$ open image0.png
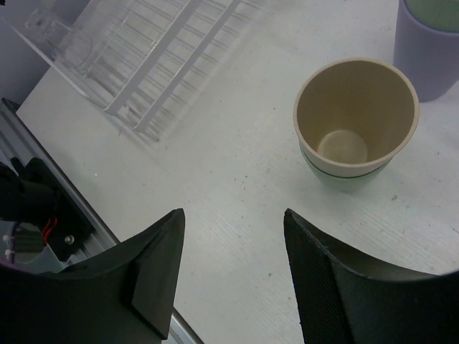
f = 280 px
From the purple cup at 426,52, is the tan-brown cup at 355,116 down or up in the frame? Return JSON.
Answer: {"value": "down"}
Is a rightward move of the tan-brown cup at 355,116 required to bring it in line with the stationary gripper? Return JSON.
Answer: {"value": false}
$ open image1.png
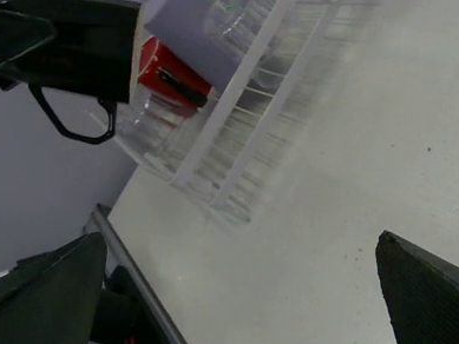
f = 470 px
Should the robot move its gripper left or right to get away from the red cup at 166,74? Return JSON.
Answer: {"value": "right"}
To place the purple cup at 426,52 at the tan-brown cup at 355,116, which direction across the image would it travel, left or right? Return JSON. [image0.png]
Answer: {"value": "left"}
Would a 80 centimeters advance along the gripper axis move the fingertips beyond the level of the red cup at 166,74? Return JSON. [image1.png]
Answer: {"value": true}
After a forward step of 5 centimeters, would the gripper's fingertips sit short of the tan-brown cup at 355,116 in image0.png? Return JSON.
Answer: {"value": true}
